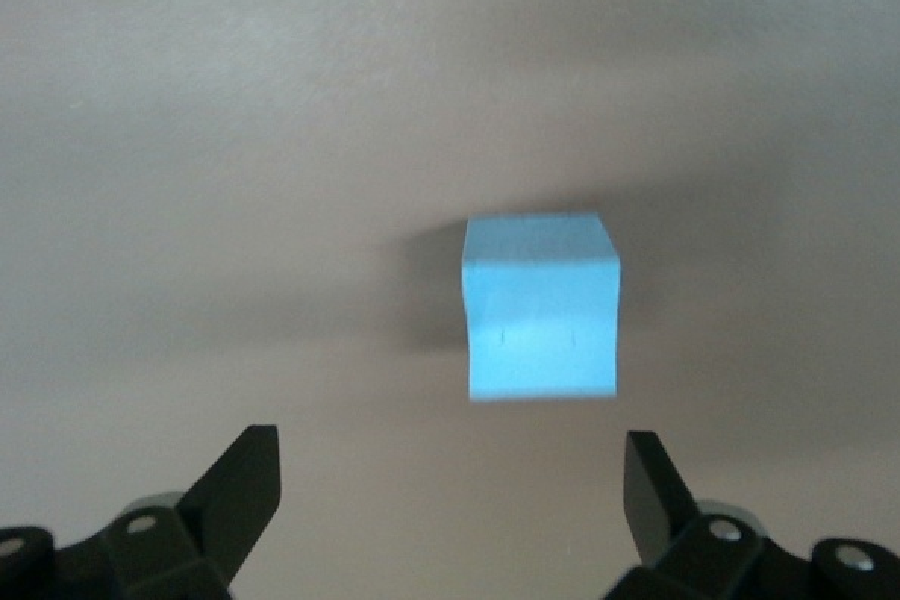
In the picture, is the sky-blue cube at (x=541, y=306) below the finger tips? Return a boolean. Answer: False
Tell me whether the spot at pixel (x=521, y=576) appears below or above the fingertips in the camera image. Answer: Below
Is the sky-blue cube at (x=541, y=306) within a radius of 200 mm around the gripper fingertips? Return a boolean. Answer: True
